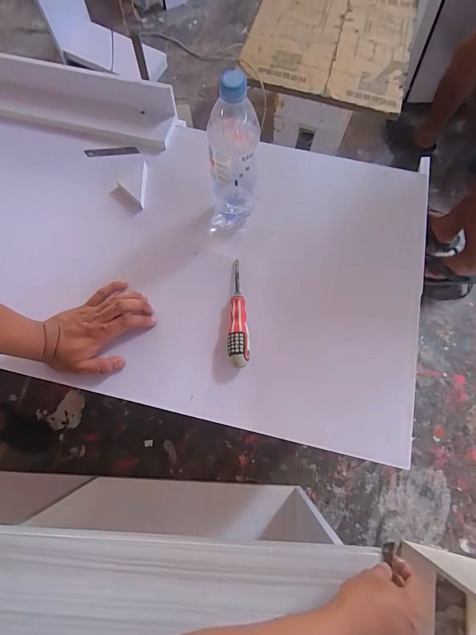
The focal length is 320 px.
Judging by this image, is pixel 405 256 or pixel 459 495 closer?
pixel 405 256

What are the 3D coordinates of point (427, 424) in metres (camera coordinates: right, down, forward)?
(0.718, 0.406, 1.205)

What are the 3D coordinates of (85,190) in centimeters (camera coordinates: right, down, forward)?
(-29.9, -24.8, 62.1)

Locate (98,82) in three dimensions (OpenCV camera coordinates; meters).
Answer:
(-0.278, -0.470, 0.635)

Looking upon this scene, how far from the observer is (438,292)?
54.10 inches

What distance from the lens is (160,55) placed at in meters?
1.871

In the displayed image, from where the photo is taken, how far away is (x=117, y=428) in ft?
3.834

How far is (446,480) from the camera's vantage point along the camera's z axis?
114.4 cm

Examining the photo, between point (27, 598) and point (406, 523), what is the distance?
1.123 meters

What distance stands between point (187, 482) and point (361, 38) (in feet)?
5.834

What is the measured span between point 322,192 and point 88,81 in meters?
0.516

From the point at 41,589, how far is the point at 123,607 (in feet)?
0.404

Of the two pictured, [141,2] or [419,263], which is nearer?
[419,263]

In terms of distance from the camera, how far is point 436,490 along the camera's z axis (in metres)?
1.129

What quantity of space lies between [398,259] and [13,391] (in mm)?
1380

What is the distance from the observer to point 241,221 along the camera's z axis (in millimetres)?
577

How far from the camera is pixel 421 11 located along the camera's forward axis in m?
1.385

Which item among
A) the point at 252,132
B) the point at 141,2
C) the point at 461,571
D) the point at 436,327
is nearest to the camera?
the point at 252,132

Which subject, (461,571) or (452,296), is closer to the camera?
(461,571)

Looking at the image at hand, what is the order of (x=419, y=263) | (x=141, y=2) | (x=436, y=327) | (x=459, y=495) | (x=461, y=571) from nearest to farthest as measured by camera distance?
(x=419, y=263) < (x=461, y=571) < (x=141, y=2) < (x=459, y=495) < (x=436, y=327)

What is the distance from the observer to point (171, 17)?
214.4 centimetres

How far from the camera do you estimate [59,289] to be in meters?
0.653

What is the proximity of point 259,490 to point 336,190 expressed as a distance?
37.81 inches
